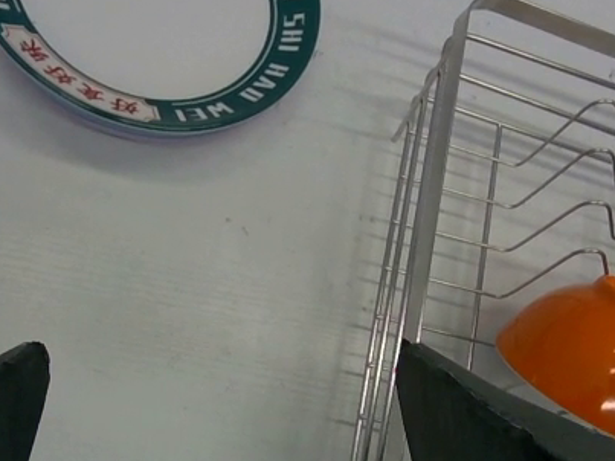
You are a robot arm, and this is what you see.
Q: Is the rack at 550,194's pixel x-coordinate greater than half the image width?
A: yes
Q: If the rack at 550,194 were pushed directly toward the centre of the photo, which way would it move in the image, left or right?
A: left
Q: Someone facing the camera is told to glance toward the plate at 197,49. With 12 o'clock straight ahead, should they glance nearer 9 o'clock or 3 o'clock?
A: 3 o'clock
